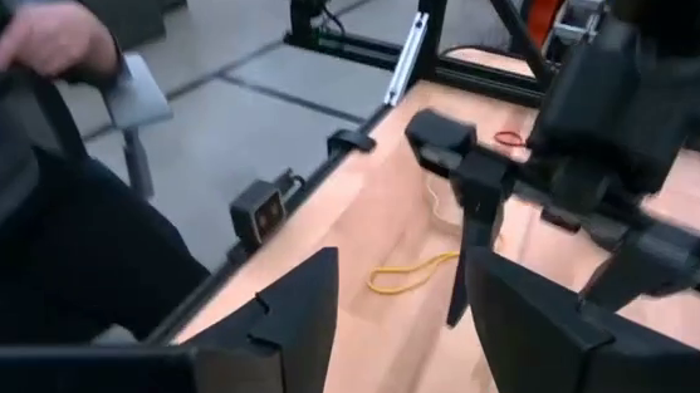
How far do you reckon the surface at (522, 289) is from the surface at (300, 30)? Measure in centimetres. about 77.1 centimetres
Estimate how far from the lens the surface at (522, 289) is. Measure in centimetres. about 7.8 centimetres
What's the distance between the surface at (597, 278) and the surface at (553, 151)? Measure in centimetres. about 6.1 centimetres
